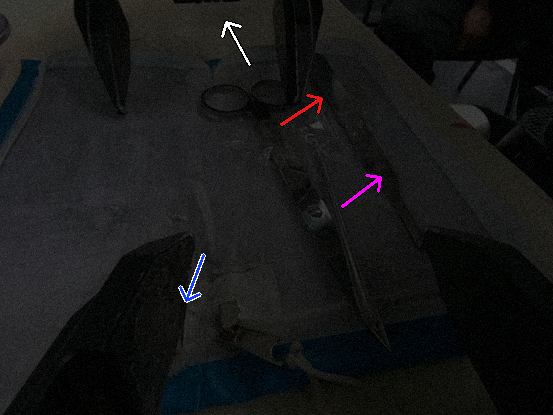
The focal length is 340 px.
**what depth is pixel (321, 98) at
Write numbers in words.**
Sixteen centimetres.

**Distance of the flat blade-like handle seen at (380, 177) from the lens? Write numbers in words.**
Thirteen centimetres.

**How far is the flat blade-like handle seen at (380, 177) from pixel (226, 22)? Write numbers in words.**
Eighteen centimetres.

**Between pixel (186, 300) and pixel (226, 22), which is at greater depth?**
Pixel (226, 22).

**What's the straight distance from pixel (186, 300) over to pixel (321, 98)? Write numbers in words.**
Eleven centimetres.

